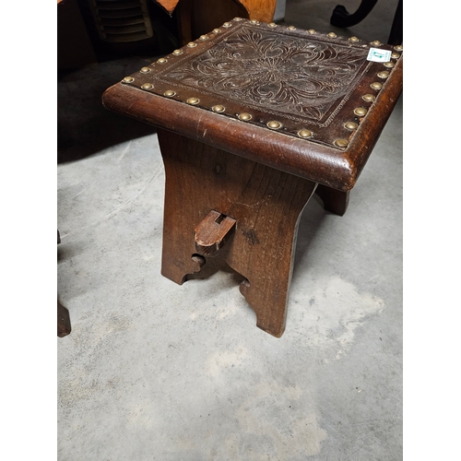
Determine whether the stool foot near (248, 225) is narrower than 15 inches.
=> yes
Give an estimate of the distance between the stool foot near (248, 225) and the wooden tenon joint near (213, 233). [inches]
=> It's about 2.5 inches.
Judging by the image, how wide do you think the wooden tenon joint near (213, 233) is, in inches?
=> It measures about 2.1 inches.
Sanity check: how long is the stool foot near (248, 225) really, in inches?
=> That's around 15.9 inches.
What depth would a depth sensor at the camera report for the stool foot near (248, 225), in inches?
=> The camera is 39.1 inches from the stool foot near (248, 225).
